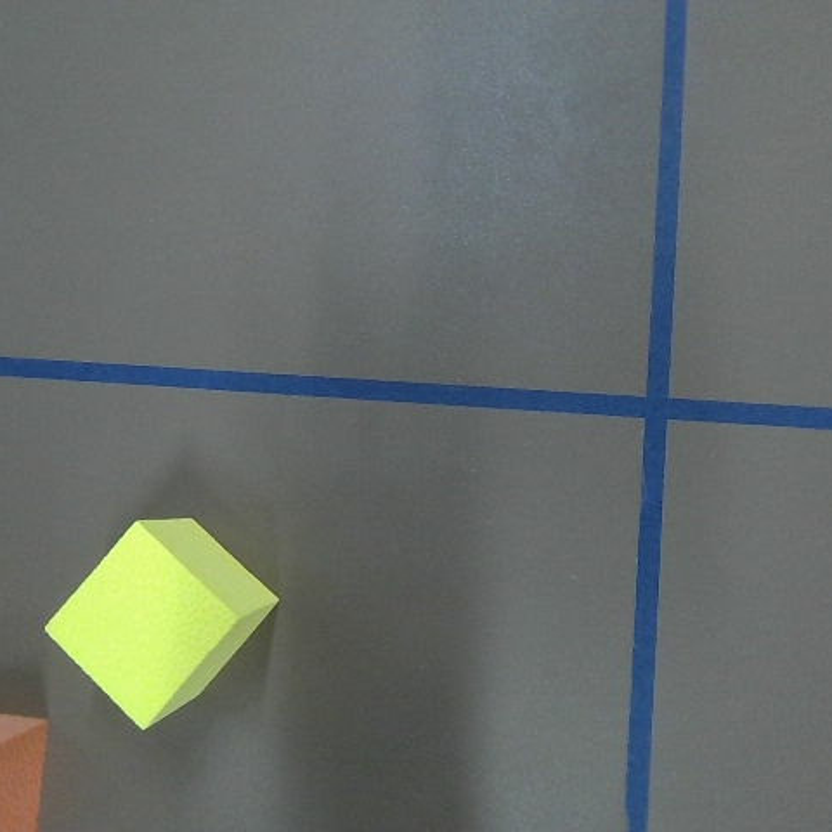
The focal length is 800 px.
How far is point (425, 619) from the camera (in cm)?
37.6
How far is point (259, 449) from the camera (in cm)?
39.5
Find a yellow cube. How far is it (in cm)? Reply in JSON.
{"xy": [167, 607], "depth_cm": 32.8}
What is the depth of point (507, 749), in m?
0.366
